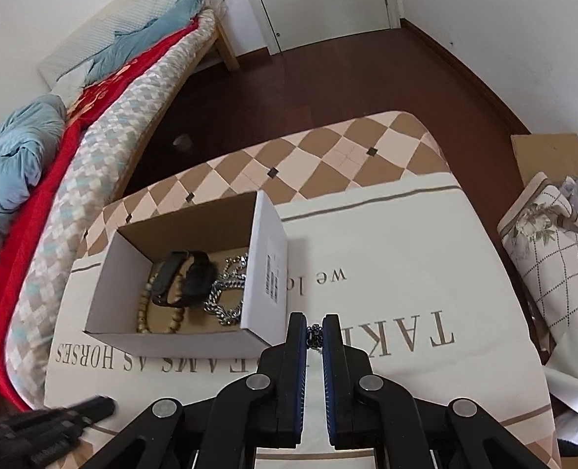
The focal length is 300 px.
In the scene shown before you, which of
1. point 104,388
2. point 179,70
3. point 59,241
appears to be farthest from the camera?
point 179,70

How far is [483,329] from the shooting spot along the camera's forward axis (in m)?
0.189

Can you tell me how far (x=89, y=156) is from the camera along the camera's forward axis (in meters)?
0.628

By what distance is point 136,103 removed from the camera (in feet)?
2.612

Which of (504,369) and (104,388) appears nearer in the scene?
(504,369)

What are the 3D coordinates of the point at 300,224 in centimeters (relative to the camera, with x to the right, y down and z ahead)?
(1.2, -1.0, 30.6)

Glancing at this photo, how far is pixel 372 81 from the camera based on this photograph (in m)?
1.269

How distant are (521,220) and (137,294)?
0.650 metres

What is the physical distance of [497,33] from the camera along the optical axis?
683mm

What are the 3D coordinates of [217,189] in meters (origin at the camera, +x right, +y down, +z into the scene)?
(-0.093, -0.058, 0.383)

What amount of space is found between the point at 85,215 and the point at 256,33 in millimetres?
1804

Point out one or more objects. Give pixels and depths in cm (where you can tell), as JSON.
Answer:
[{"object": "box", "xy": [262, 294], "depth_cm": 20.7}, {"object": "thin silver chain", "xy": [314, 337]}, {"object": "black band", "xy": [183, 277]}]

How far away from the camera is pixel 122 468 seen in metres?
0.043

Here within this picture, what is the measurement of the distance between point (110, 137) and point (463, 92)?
1.329 metres

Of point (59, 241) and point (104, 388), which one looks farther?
point (59, 241)

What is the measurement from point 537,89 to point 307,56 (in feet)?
4.612

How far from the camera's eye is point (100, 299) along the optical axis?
0.253 metres

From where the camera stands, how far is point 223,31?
1.662 meters
